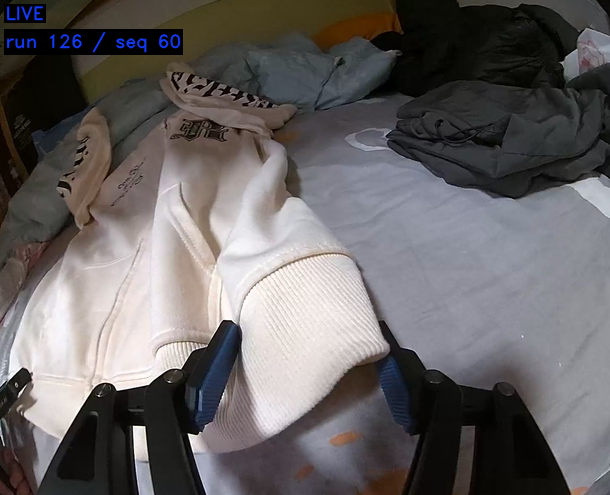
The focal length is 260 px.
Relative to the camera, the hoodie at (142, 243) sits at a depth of two hundred eighty-seven millimetres.
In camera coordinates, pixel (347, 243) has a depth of one hundred ninety-one millimetres.
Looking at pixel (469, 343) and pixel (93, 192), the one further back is pixel (93, 192).
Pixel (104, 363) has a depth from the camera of one hundred fifty-five millimetres.
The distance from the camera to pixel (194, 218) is one hundred ninety-nine millimetres.
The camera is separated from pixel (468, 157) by one hundred eighty-six millimetres.
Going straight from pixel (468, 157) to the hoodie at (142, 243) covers three hundred sixty-six millimetres.
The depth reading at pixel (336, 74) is five hundred sixty-seven millimetres.
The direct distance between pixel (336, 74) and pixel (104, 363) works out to seven hundred twenty-two millimetres.
